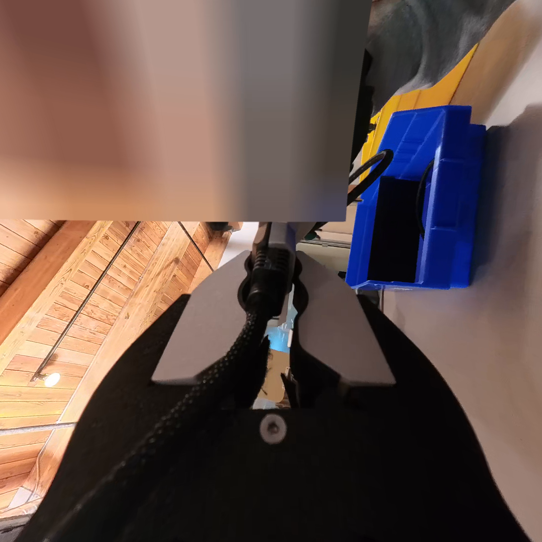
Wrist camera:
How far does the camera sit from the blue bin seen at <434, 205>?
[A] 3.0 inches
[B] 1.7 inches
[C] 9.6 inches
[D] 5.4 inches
[C] 9.6 inches

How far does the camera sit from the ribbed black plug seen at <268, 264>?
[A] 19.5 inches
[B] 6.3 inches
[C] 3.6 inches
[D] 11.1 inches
[C] 3.6 inches

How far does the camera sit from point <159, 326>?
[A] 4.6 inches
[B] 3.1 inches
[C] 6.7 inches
[B] 3.1 inches

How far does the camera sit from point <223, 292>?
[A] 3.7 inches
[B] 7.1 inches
[A] 3.7 inches

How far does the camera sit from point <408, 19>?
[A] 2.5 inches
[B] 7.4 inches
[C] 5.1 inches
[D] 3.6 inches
[B] 7.4 inches

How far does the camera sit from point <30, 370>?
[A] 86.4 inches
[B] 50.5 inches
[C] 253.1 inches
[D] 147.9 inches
[A] 86.4 inches

